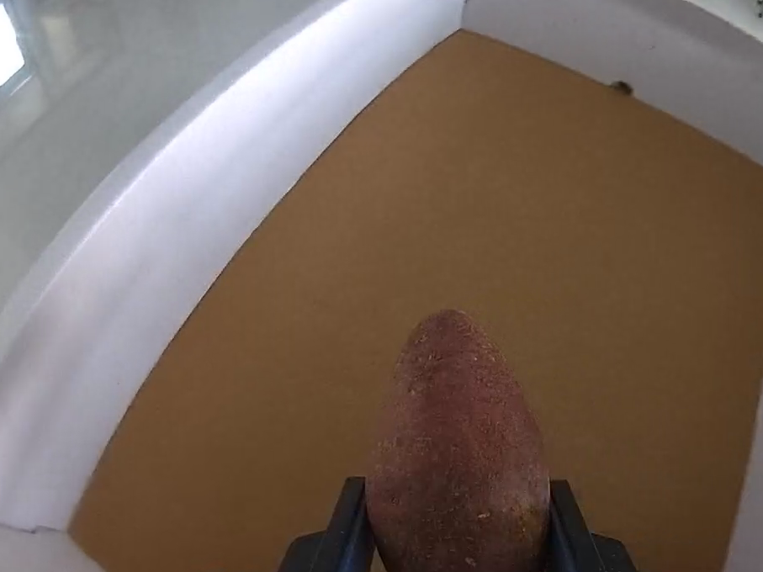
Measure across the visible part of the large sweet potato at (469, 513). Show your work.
True span ≈ 3.5 cm
Opposite edges: (367, 507), (546, 519)
Span in the image = √((546 − 367)² + (519 − 507)²) = 179 px
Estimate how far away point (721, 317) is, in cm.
27.3
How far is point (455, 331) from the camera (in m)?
0.11
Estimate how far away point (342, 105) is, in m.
0.28
